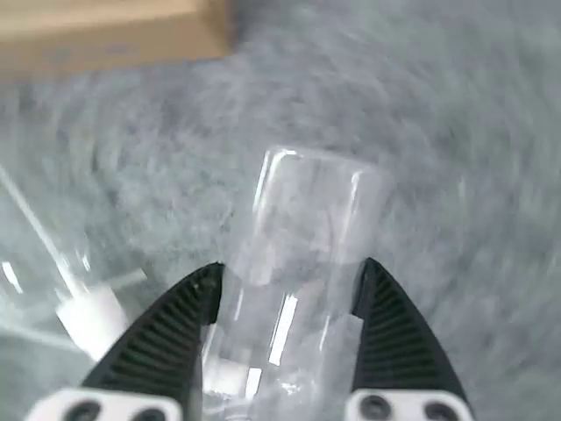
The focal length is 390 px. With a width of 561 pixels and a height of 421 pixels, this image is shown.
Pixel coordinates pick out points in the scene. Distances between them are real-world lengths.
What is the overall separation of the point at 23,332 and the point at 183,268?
0.296 feet

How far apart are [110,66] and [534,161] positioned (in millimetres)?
193

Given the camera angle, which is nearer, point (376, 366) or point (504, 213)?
point (376, 366)

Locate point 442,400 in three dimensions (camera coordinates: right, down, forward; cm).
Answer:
(3.0, 3.7, 7.8)

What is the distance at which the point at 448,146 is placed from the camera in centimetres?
17.7

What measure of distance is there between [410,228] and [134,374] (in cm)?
13.5

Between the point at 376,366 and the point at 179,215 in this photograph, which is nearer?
the point at 376,366

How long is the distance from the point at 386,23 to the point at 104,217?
15.6 cm

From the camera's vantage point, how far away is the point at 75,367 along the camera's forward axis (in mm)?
200

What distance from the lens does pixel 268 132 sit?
180 millimetres

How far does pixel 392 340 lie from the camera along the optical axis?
9.8 centimetres

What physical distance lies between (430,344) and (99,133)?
0.542ft

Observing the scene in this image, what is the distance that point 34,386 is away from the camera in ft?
0.666

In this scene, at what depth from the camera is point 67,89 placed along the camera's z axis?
18.2cm

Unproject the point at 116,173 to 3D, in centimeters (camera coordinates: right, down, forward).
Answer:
(-8.1, -1.8, 18.6)

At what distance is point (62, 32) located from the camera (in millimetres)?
140

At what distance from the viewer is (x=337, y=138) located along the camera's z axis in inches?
7.05

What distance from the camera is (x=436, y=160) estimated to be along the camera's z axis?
0.178 meters

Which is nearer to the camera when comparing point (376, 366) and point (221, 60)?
point (376, 366)

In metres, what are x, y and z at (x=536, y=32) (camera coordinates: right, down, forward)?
(0.107, -0.078, 0.171)

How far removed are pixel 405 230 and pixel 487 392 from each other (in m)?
0.088
